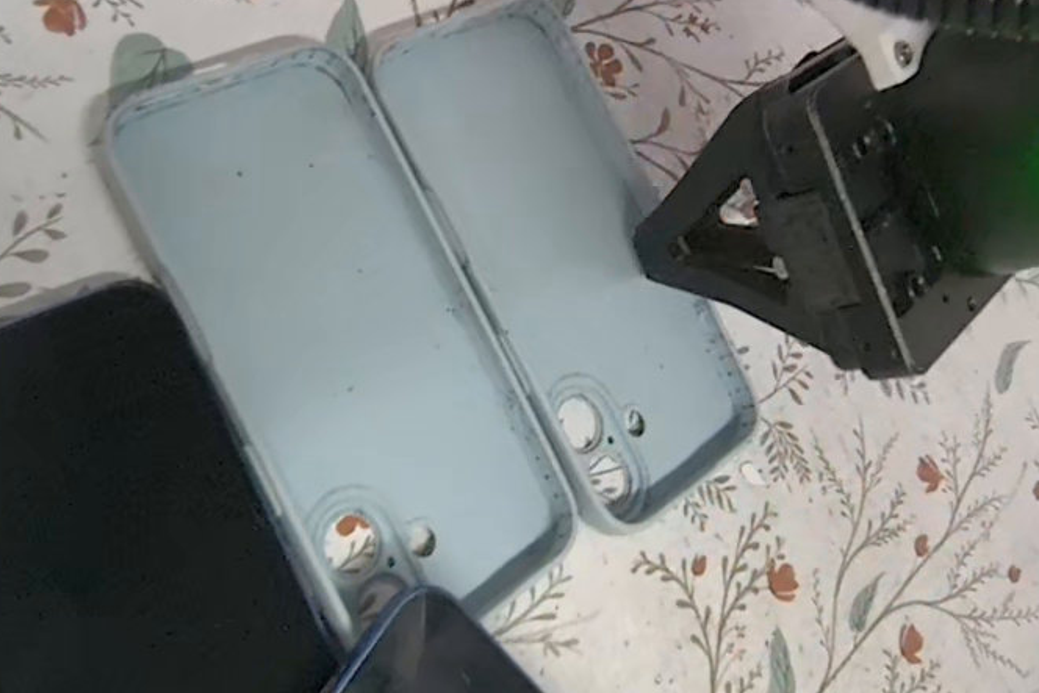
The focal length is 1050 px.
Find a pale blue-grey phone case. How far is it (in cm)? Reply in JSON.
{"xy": [493, 99], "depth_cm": 32.1}
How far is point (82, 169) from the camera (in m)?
0.257
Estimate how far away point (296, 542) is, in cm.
25.5
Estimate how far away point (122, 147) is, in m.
0.263
